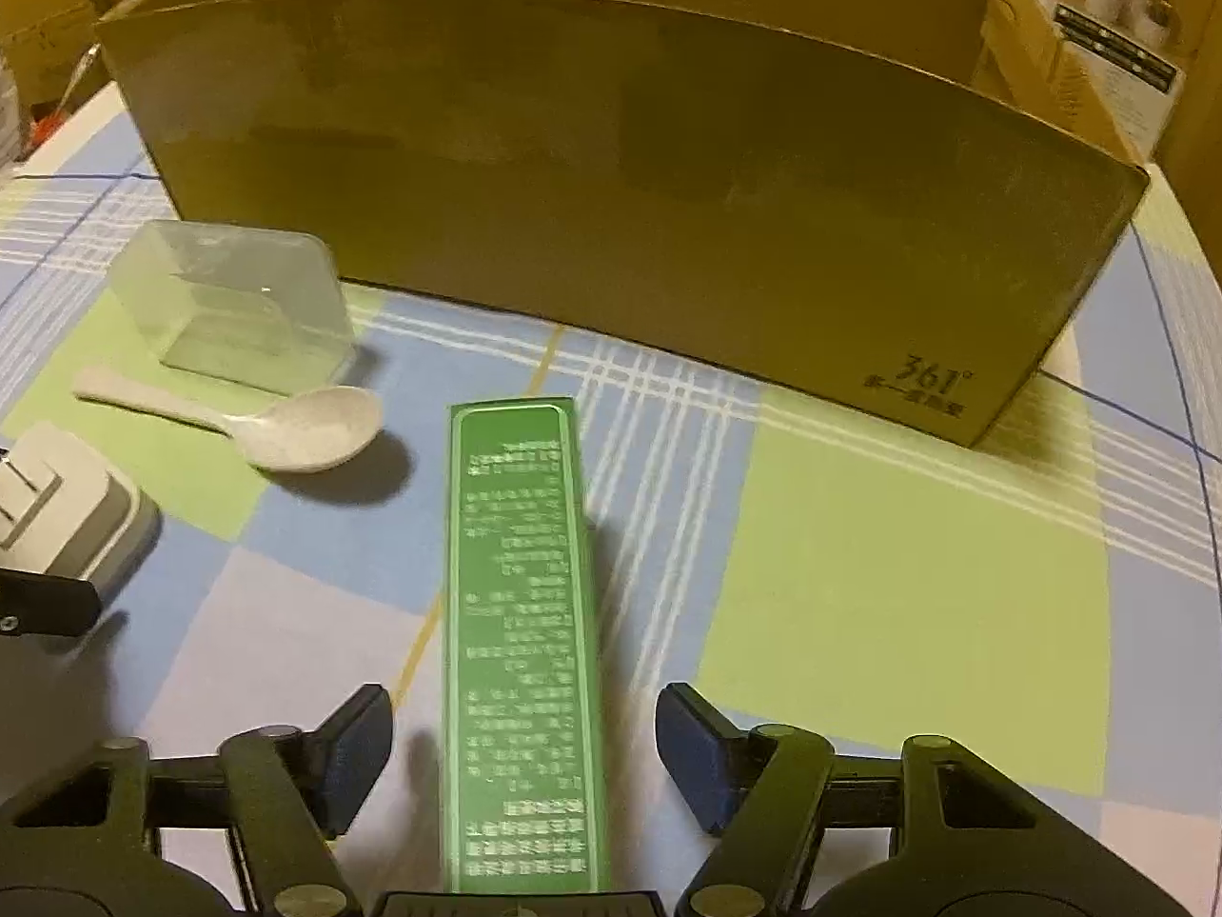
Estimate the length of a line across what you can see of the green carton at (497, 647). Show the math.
Real size: about 2.7 cm
Endpoints: (442, 650), (597, 643)
Apparent size = sqrt((597 - 442)^2 + (650 - 643)^2) = 155 px
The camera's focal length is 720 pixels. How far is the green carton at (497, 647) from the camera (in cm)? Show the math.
Distance from the camera = focal length * real size / apparent size = 720 * 2.7 / 155 = 12.5 cm
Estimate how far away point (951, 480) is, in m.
0.21
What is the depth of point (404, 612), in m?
0.20
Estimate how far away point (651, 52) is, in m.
0.14
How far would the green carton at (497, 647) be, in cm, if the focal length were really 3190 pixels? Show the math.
Distance from the camera = focal length * real size / apparent size = 3190 * 2.7 / 155 = 55.6 cm
